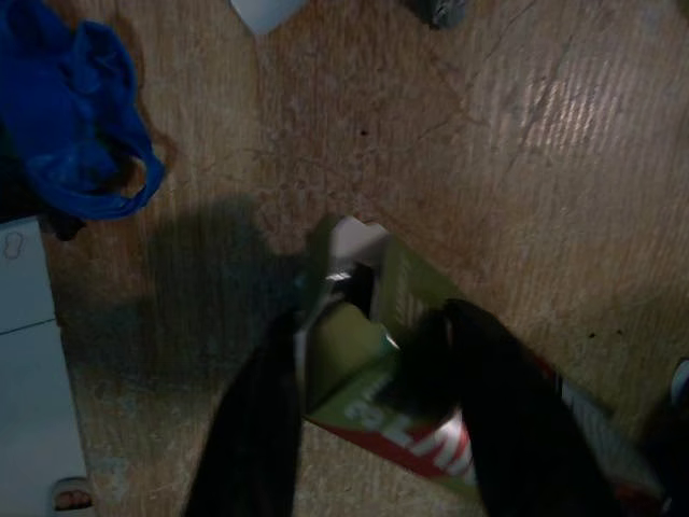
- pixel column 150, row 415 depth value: 5.2 inches.
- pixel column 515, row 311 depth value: 5.1 inches.
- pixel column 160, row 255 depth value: 4.5 inches.
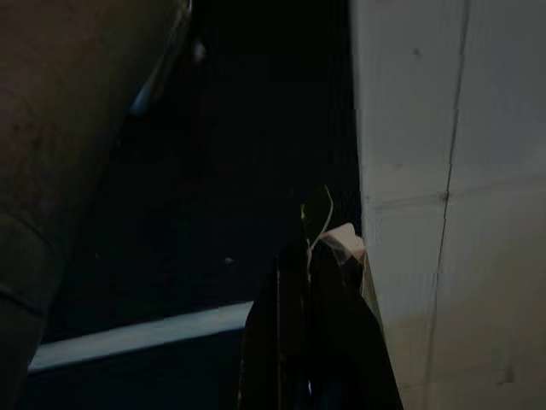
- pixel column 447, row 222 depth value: 29.0 inches.
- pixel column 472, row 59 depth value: 24.0 inches.
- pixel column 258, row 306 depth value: 3.2 inches.
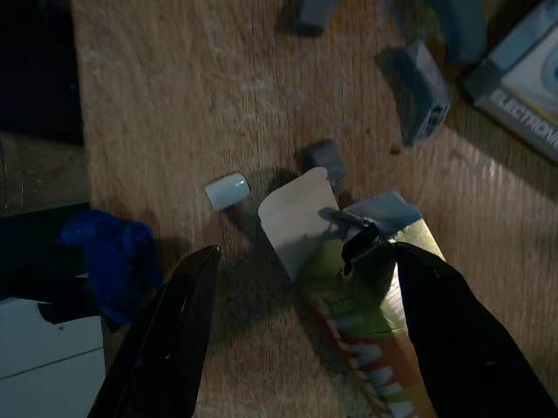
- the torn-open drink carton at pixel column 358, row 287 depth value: 4.4 inches.
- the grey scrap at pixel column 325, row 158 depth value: 4.9 inches.
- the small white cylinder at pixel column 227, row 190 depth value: 5.1 inches.
